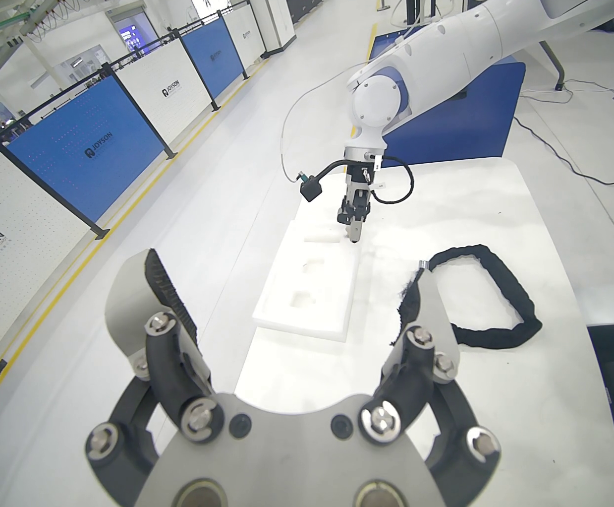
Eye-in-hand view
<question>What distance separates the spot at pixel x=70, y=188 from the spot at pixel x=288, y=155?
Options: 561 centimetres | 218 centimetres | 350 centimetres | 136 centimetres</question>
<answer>218 centimetres</answer>
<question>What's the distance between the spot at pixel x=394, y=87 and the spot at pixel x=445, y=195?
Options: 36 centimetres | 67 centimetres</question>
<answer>36 centimetres</answer>
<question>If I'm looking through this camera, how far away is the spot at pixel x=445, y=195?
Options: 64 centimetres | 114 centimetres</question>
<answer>64 centimetres</answer>
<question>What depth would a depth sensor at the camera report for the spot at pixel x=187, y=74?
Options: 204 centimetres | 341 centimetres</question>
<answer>341 centimetres</answer>
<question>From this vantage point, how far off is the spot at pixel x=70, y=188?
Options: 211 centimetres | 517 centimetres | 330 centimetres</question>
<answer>211 centimetres</answer>
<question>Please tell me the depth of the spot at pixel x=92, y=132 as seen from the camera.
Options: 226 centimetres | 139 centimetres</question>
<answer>226 centimetres</answer>
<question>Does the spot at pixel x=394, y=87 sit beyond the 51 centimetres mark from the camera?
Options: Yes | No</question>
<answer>No</answer>
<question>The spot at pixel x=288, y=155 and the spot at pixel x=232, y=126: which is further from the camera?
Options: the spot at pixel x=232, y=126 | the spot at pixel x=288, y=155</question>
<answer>the spot at pixel x=232, y=126</answer>
